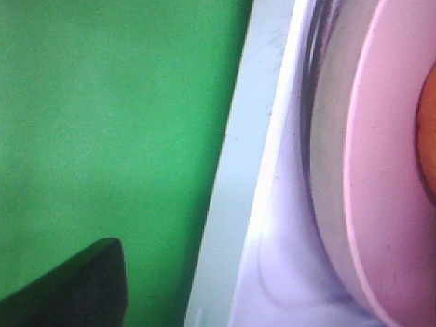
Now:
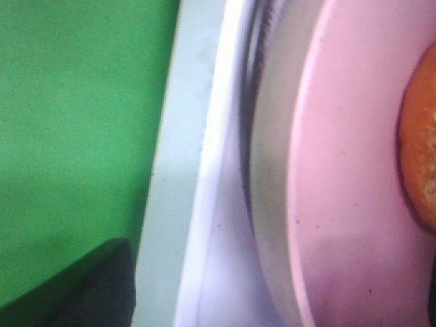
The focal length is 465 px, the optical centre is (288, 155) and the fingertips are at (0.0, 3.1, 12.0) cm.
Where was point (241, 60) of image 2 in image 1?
[303, 51]
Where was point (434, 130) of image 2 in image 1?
out of view
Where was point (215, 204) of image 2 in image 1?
[277, 160]
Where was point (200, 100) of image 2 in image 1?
[271, 76]
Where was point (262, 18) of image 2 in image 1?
[321, 17]
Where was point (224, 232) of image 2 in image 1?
[281, 182]
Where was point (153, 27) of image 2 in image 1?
[228, 21]
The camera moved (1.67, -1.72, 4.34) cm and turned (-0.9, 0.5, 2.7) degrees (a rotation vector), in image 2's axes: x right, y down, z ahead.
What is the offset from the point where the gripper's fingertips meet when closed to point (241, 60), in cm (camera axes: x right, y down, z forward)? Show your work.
Match in image 1: (303, 51)
Lens distortion: small
Without the rotation = (303, 51) rotated by (0.9, -0.5, -2.7) degrees = (294, 43)
Shift in x = 294 - 241 = 53 px
Pixels from centre = 294 - 288 = 6 px
Depth = (focal length × move right - pixels from centre × move ahead) / shift = (465 × 1.67 - 6 × 4.34) / 53 = (776.55 - 26.04) / 53 = 750.51 / 53 = 14.2 cm
Right of the camera = (x - centre x) × depth / focal length = (241 - 288) × 14.2 / 465 = -1.4 cm
Down from the camera = (y - centre y) × depth / focal length = (60 - 155) × 14.2 / 465 = -2.9 cm
Offset = (right, down, depth) - fingertips = (-1.4, -2.9, 14.2) - (0.0, 3.1, 12.0) = (-1.4, -6.0, 2.2) cm
Between the fingers? no
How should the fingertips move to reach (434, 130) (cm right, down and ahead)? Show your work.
Match in image 1: out of view, so can't triangulate
Depth ≈ 18.4 cm
Right of the camera = (x - centre x) × depth / focal length = (434 - 288) × 18.4 / 465 = 5.8 cm
Down from the camera = (y - centre y) × depth / focal length = (130 - 155) × 18.4 / 465 = -1.0 cm
Offset = (right, down, depth) - fingertips = (5.8, -1.0, 18.4) - (0.0, 3.1, 12.0) = (5.8, -4.1, 6.4) cm
Between the fingers? no
